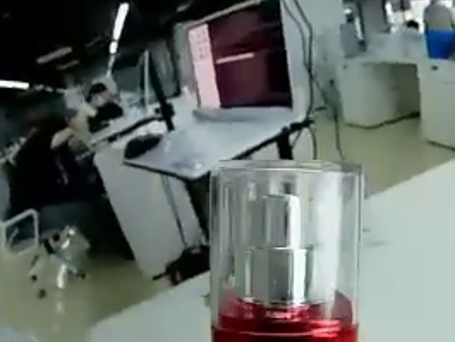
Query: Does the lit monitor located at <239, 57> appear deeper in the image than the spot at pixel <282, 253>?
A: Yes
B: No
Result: A
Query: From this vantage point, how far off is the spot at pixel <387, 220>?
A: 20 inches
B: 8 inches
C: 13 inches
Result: A
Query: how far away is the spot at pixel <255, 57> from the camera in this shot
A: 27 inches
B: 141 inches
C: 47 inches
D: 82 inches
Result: A
